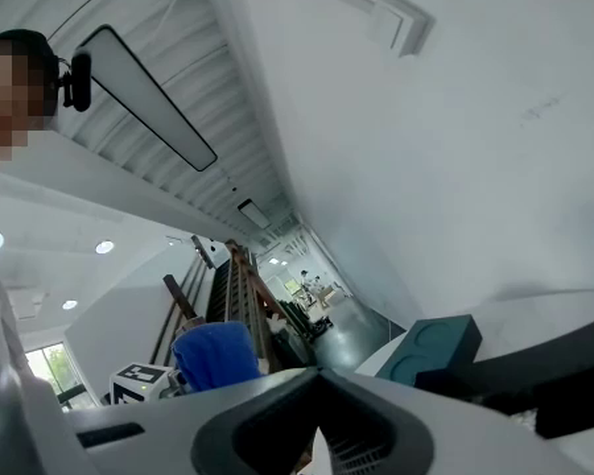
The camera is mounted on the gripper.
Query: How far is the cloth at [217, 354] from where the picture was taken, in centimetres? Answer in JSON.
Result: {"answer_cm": 18.7}
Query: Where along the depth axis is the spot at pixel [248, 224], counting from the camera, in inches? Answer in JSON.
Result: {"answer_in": 152.4}
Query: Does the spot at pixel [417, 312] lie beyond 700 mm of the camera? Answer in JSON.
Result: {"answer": true}
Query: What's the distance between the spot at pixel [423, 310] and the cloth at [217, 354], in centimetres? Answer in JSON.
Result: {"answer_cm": 115.0}
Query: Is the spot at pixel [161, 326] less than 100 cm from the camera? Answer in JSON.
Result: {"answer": false}
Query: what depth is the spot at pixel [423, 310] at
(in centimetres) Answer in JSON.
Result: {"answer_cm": 95.5}
